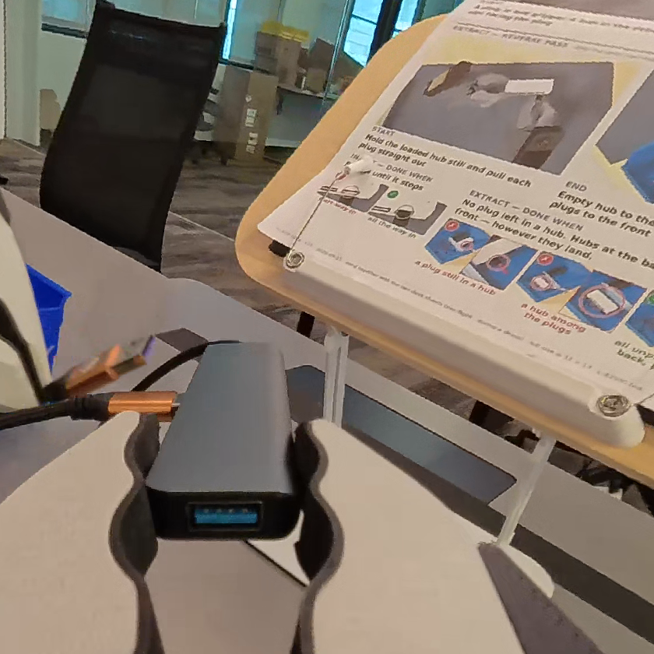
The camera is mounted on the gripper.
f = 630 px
Query: what's the real distance the spot at pixel (35, 430) to the spot at pixel (216, 476)
[inches]
Result: 16.2 inches
Query: How much distance separates the camera from the spot at pixel (421, 328)? [inches]
Result: 13.6 inches
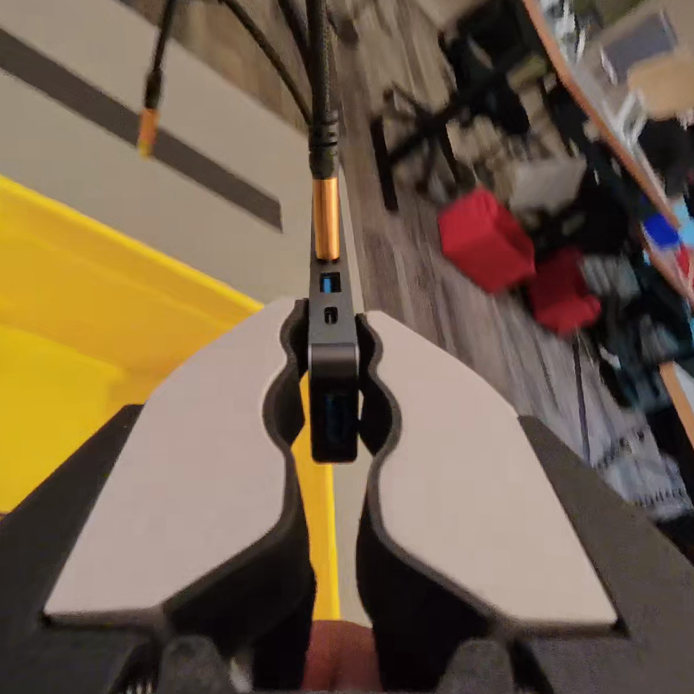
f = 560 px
Query: what's the real distance the spot at pixel (56, 543) to the spot at pixel (93, 335)
[inches]
Result: 12.1 inches
Query: How much distance separates the camera from the spot at pixel (134, 544)? [inches]
Result: 2.7 inches
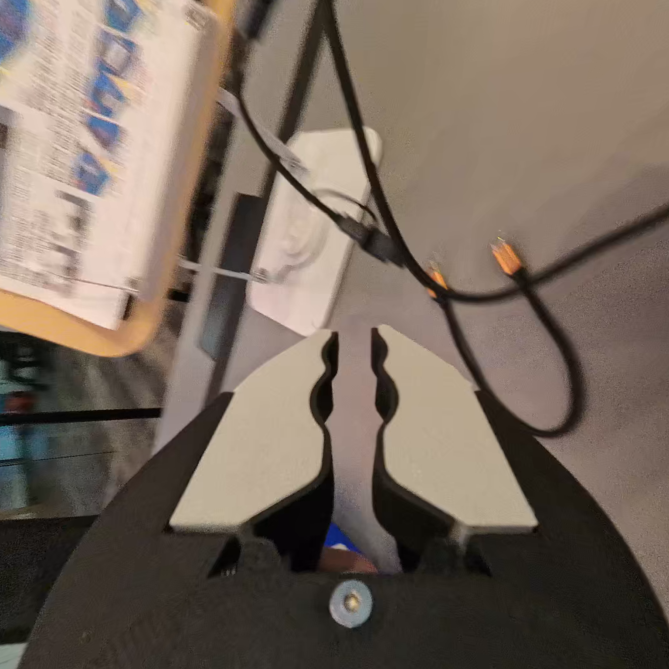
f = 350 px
Query: what's the real distance the spot at pixel (193, 130) to the spot at pixel (581, 212)
[inches]
Result: 11.2 inches
Query: How much distance separates the camera from the spot at pixel (40, 96)? [inches]
Result: 11.4 inches
